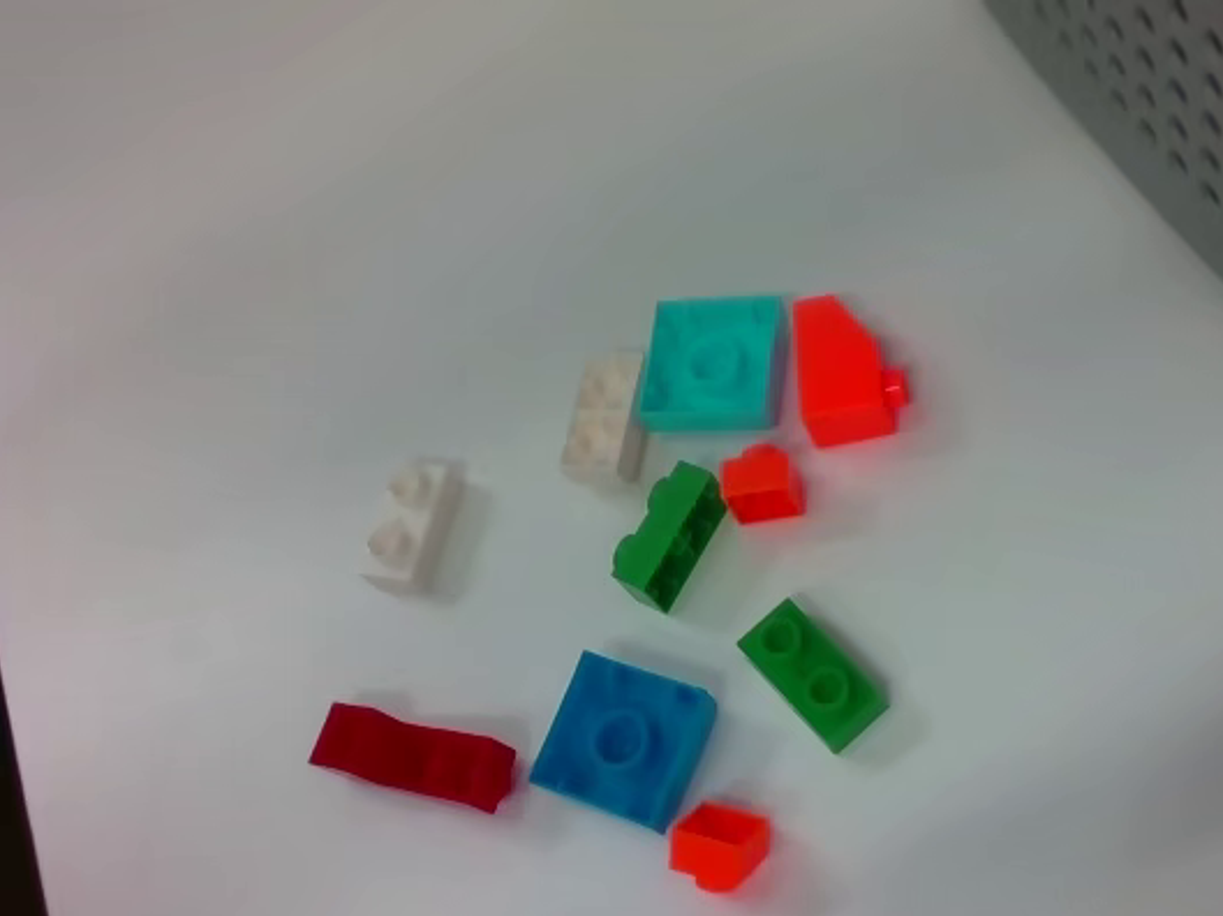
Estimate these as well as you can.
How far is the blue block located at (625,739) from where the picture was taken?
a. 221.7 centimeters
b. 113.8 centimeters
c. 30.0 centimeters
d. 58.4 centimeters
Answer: c
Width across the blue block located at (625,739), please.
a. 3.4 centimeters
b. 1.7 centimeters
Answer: a
